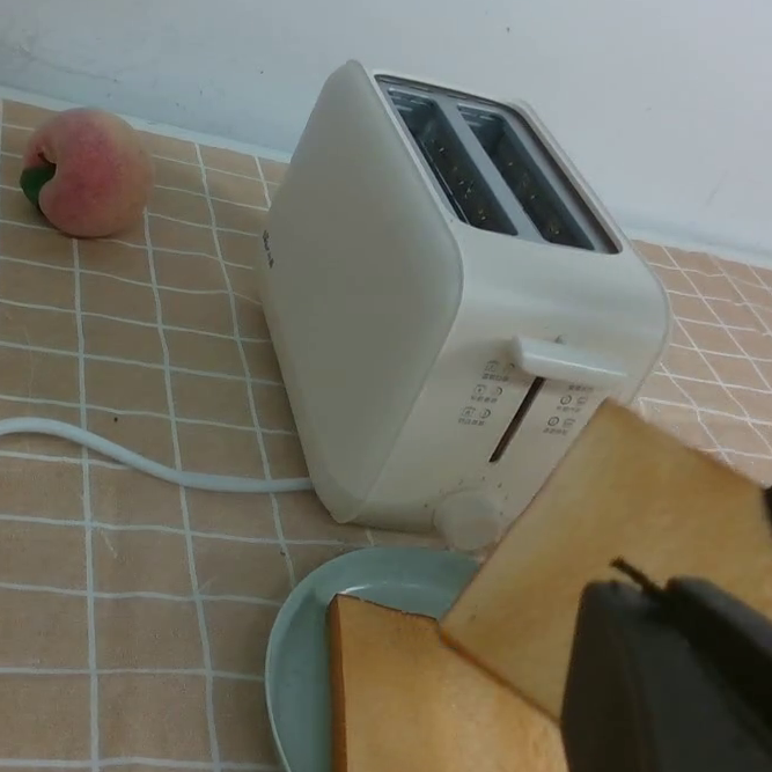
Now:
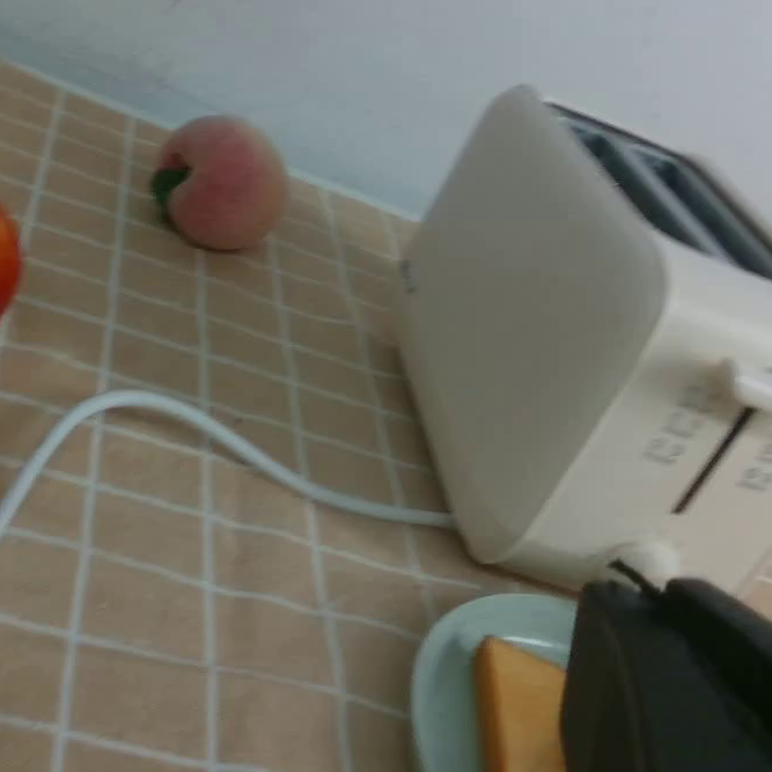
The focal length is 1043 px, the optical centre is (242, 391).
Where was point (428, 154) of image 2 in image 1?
[300, 93]
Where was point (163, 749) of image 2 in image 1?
[54, 756]
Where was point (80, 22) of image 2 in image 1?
out of view
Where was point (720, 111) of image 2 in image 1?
[576, 21]
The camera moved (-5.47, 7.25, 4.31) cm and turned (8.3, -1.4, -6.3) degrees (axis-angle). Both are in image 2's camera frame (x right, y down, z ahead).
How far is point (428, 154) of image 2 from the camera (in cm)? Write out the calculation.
Match in image 1: (300, 93)
Lens distortion: small
Without the rotation = (300, 93) rotated by (-8.3, 1.4, 6.3) degrees = (347, 260)
Shift in y = 260 − 154 = 106 px
Pixels from centre = 260 − 391 = -131 px
Depth = (focal length × move down − pixels from centre × move ahead) / shift = (1043 × 7.25 − (-131) × 4.31) / 106 = (7561.75 − (-564.61)) / 106 = 8126.36 / 106 = 76.7 cm
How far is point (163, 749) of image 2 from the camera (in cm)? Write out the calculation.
Match in image 1: (54, 756)
Lens distortion: small
Without the rotation = (54, 756) rotated by (-8.3, 1.4, 6.3) degrees = (19, 910)
Shift in y = 910 − 749 = 161 px
Pixels from centre = 910 − 391 = 519 px
Depth = (focal length × move down − pixels from centre × move ahead) / shift = (1043 × 7.25 − 519 × 4.31) / 161 = (7561.75 − 2236.89) / 161 = 5324.86 / 161 = 33.1 cm
